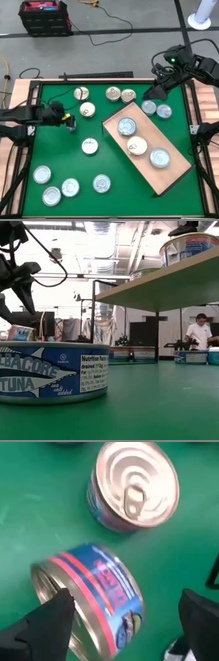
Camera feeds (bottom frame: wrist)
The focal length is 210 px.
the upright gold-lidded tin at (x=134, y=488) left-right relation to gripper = Right
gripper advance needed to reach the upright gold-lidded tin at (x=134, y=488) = 10 cm
